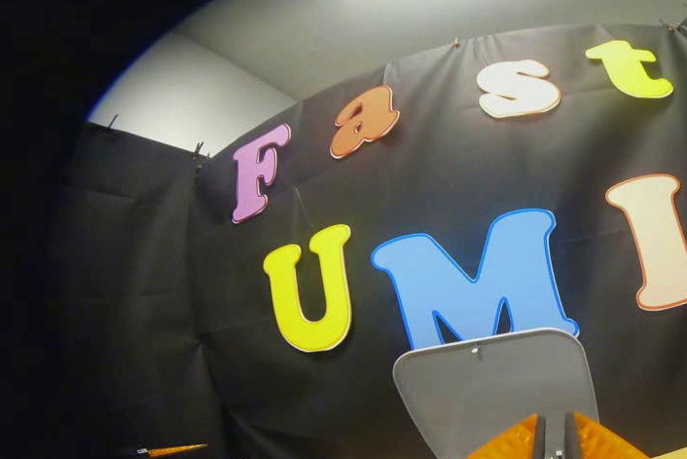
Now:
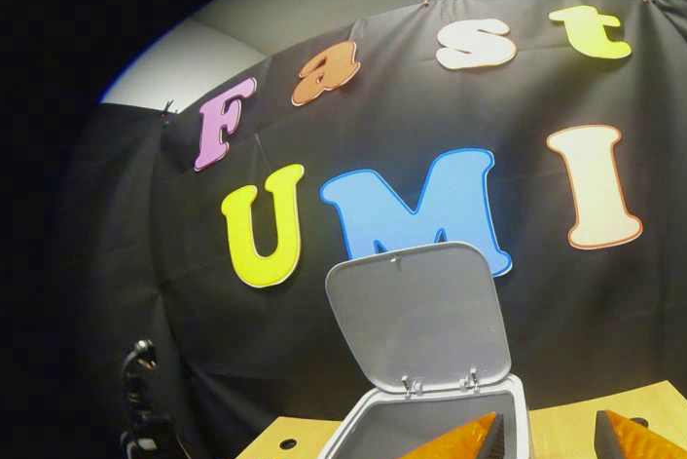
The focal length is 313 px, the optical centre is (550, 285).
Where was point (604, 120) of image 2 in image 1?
[661, 168]
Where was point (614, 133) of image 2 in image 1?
[673, 183]
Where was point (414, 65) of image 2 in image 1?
[457, 114]
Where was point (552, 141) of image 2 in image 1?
[611, 196]
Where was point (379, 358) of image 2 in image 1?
[451, 439]
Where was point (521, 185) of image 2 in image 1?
[583, 246]
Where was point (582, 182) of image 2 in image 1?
[646, 239]
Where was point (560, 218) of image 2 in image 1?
[626, 279]
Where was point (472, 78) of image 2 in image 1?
[520, 128]
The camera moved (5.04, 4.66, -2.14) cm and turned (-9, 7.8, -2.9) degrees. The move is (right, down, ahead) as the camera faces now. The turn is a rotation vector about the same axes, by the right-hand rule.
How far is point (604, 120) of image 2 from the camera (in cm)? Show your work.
Match in image 1: (661, 168)
Lens distortion: too large to triangulate
Estimated depth ~ 59.6 cm
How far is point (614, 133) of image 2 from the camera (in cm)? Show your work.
Match in image 1: (673, 183)
Lens distortion: too large to triangulate
Estimated depth ~ 59.9 cm
